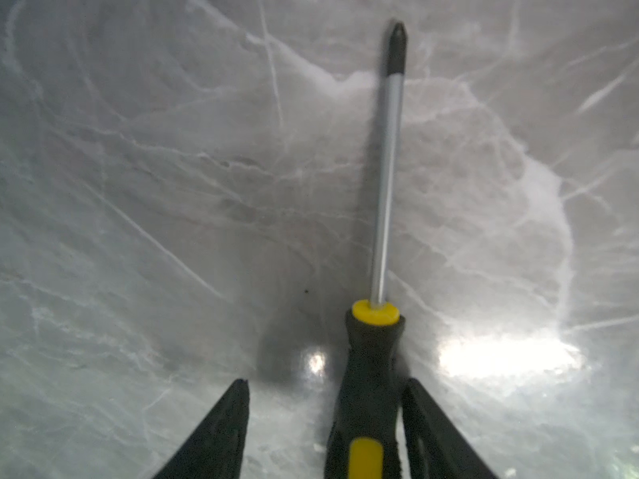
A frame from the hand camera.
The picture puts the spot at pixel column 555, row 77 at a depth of 7.0 cm.
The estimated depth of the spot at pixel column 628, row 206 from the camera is 7.2 cm.
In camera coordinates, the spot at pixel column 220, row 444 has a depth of 7.1 cm.
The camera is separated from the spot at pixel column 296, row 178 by 8.9 cm.
